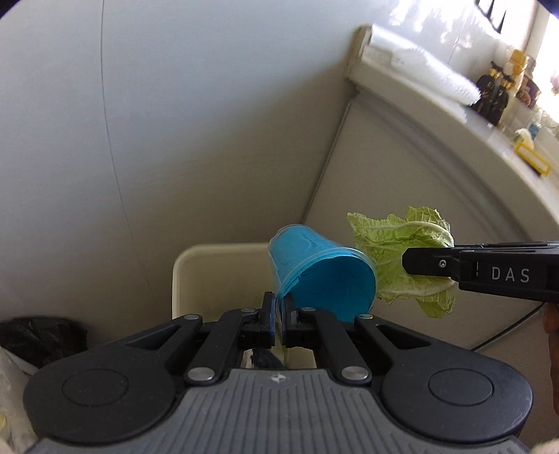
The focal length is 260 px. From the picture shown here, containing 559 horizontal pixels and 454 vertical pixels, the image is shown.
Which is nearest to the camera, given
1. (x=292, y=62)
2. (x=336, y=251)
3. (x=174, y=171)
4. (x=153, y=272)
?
(x=336, y=251)

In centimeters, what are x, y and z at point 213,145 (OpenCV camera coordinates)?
(-8.6, -12.6, 33.4)

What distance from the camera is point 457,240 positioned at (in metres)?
0.234

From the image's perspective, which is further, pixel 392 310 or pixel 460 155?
pixel 392 310

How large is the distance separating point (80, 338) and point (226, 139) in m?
0.616

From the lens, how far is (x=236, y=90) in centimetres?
28.6

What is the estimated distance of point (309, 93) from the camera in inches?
12.90

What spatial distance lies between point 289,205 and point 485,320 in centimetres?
38.8

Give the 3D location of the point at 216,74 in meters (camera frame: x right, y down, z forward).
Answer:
(-0.071, -0.192, 0.258)

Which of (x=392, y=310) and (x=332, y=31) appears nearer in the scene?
(x=332, y=31)

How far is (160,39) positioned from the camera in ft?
0.645

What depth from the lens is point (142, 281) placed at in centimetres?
48.0

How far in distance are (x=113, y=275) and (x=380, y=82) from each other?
1.769 ft

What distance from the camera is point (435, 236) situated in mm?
140

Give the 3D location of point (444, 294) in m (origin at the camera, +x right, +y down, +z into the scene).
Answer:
(0.111, 0.038, 0.145)

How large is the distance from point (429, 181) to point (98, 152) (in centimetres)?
39.8

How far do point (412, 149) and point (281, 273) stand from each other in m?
0.229

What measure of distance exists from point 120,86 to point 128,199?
16.9 centimetres

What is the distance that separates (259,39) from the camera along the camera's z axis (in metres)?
0.242

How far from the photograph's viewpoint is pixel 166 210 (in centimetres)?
38.2

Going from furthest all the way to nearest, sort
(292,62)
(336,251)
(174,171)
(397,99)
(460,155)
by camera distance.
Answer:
(174,171), (292,62), (397,99), (460,155), (336,251)

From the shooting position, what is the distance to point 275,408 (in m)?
0.048

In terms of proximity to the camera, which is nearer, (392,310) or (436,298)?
(436,298)
